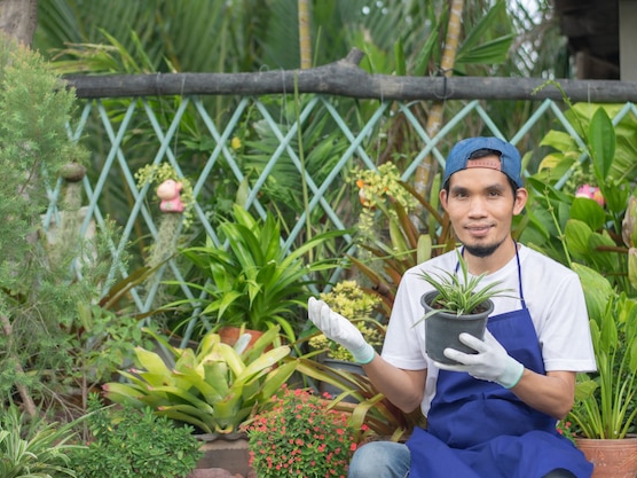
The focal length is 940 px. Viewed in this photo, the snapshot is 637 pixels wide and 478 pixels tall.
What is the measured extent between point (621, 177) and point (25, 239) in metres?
2.50

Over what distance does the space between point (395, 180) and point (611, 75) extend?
5.55 metres

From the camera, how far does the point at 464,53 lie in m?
4.60

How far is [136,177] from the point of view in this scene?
13.3 ft

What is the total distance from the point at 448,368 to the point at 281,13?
4640 mm

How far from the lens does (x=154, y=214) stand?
15.0ft

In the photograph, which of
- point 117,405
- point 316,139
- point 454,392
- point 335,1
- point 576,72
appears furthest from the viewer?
point 576,72

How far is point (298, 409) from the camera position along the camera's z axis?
9.18 feet

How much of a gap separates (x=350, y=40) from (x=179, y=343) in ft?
9.89

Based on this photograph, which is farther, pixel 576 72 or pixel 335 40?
pixel 576 72

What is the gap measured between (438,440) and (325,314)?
445mm

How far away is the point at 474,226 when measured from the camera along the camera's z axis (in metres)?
2.38

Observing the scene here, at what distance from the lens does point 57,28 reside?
6008mm

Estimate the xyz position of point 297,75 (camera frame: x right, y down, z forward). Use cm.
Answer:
(-9, -69, 394)

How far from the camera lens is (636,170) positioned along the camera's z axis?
4.08 meters

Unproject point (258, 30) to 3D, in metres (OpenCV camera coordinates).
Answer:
(-0.45, -1.57, 7.07)

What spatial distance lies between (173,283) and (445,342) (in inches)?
73.8

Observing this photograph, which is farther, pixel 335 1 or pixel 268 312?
pixel 335 1

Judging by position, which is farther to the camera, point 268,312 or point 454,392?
point 268,312

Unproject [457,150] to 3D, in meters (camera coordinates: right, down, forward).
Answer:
(0.36, -0.23, 2.44)

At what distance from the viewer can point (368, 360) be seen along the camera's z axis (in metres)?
2.34

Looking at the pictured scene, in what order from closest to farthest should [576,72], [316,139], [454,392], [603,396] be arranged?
[454,392], [603,396], [316,139], [576,72]

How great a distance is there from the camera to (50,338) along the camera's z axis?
121 inches
